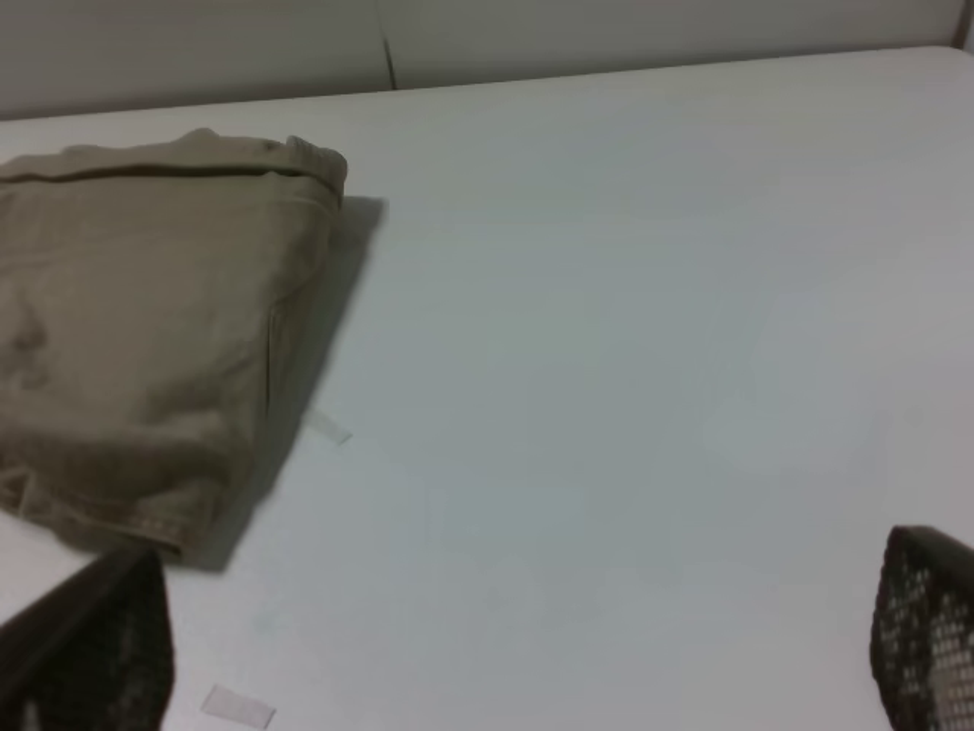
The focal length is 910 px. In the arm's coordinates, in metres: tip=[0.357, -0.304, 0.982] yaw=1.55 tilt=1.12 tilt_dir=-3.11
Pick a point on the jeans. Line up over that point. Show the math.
Jeans: pixel (136, 335)
Going straight down, the gripper lands: below the picture
Offset right in the picture ≈ -0.202 m
Offset up in the picture ≈ 0.266 m
Picture right, in the arm's axes = (cos(yaw), sin(yaw)) = (cos(1.55), sin(1.55)) = (0.021, 1.000)
Picture up, in the arm's axes = (-sin(yaw), cos(yaw)) = (-1.000, 0.021)
Move = offset right * picture right + offset up * picture up = -0.202 * (0.021, 1.000) + 0.266 * (-1.000, 0.021) = (-0.270, -0.196) m
New position = tip + move = (0.357, -0.304) + (-0.270, -0.196) = (0.087, -0.500) m
Distance to move = sqrt((-0.270)^2 + (-0.196)^2) = 0.334 m
Lined up already (within 0.02 m)? 0.334 >= 0.02, so no
